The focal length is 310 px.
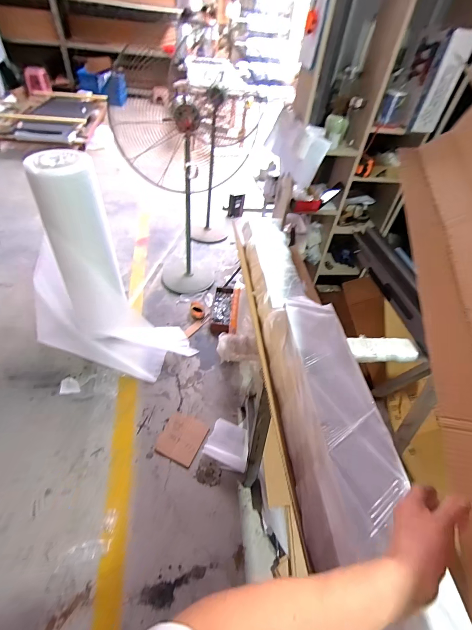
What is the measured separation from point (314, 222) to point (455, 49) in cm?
90.4

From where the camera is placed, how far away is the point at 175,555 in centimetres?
128.8

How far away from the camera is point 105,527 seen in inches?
52.16

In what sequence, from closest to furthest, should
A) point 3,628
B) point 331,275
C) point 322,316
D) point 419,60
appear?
point 322,316 < point 3,628 < point 419,60 < point 331,275

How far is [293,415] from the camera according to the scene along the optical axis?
727 mm

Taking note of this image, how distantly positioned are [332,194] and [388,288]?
76.7 cm

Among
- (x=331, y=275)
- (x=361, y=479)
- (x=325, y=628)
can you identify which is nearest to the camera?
(x=325, y=628)

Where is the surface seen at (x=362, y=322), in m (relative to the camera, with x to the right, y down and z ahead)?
(0.688, 0.043, 1.667)

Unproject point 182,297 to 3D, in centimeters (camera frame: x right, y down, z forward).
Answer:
(-42.8, -13.6, 244.7)

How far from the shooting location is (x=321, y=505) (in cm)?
57.2

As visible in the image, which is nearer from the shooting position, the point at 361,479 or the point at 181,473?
the point at 361,479

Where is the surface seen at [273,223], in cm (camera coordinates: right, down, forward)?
(16.5, -39.8, 133.7)

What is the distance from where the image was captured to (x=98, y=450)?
5.138ft

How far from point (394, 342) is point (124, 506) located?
1.348 m

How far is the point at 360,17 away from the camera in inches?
54.64

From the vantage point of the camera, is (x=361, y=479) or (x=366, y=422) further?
(x=366, y=422)

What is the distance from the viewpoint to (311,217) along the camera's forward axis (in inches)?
75.26

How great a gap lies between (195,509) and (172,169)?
6.229 feet

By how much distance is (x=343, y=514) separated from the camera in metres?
0.524

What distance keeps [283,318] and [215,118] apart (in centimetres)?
228.6

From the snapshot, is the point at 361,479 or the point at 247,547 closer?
the point at 361,479

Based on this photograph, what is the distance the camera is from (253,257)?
1.224 metres

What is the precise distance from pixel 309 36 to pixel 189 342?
1.687 meters
